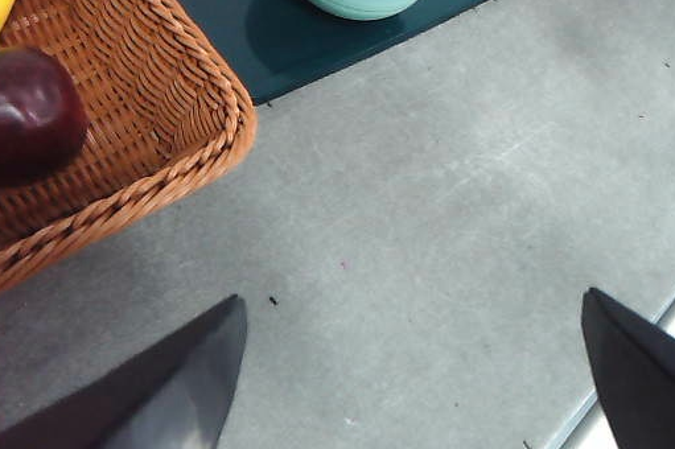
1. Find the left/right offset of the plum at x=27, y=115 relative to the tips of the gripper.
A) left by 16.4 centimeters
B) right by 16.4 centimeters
A
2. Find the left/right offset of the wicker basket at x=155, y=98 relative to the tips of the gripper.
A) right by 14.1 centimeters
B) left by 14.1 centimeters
B
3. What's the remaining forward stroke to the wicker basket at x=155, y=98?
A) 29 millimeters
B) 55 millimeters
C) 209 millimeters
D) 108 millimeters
C
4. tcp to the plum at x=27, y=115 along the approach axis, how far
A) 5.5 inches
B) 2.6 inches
A
